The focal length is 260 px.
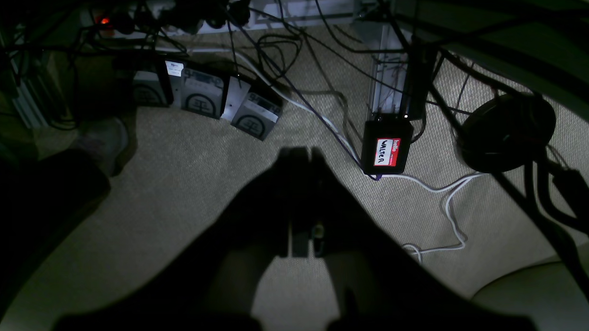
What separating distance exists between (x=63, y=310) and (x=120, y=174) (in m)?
1.066

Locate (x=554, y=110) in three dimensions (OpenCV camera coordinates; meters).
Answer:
(0.601, -0.128, 0.579)

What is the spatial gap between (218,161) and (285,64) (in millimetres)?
326

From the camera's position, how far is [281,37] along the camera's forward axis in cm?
52.9

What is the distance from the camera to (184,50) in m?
0.533

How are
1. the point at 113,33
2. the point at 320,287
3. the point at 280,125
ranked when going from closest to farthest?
1. the point at 113,33
2. the point at 280,125
3. the point at 320,287

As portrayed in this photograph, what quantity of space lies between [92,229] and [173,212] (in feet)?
1.072

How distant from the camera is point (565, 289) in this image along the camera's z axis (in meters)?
0.844

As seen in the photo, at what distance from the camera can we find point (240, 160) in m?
0.716

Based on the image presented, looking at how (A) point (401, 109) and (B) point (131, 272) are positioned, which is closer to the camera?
(A) point (401, 109)

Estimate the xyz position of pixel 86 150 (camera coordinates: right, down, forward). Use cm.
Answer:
(-49.1, -3.5, 60.9)

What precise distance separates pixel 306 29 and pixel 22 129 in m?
0.743

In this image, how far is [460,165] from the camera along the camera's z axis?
69.1 cm

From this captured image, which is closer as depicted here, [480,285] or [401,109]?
[401,109]

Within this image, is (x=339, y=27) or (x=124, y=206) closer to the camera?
(x=339, y=27)

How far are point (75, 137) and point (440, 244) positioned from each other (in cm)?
114.3

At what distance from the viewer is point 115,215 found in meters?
0.861

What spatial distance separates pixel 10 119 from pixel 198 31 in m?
0.565

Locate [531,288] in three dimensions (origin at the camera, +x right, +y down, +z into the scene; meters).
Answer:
(0.862, 0.448, 0.910)

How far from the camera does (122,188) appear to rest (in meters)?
0.790

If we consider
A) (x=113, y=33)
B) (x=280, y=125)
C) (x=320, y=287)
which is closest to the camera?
(x=113, y=33)

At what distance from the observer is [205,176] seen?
75.0cm

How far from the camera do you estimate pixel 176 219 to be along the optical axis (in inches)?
33.91
